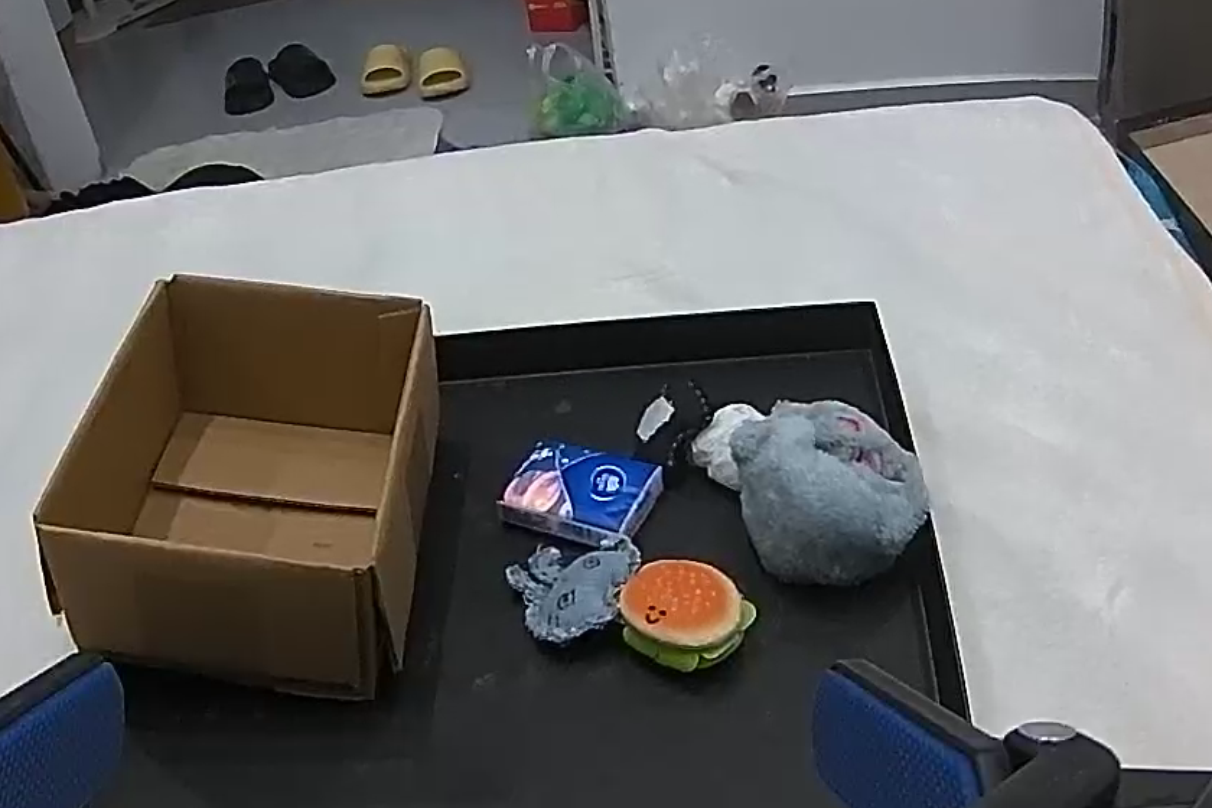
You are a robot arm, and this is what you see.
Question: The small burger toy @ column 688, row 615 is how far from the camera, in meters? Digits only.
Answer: 0.450

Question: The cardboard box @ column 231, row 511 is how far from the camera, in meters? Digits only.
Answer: 0.563

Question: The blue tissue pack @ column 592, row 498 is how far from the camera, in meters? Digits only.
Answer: 0.528

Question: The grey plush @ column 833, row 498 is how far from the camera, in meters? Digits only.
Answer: 0.448

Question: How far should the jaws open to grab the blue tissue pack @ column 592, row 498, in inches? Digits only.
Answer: 2.8

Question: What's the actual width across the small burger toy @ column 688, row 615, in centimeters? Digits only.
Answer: 5.9

